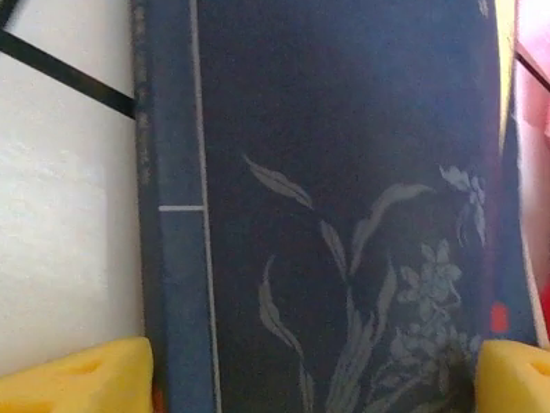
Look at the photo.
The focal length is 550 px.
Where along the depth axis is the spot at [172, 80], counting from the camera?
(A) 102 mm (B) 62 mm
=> (A)
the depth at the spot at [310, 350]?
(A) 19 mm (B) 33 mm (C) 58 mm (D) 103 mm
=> (D)
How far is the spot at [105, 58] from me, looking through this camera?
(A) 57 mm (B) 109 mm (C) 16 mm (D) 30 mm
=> (B)
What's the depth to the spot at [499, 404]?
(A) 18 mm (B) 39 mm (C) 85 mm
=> (C)
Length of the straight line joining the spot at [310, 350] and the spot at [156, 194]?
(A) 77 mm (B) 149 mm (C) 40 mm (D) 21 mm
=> (C)
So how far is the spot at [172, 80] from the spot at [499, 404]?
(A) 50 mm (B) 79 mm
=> (B)
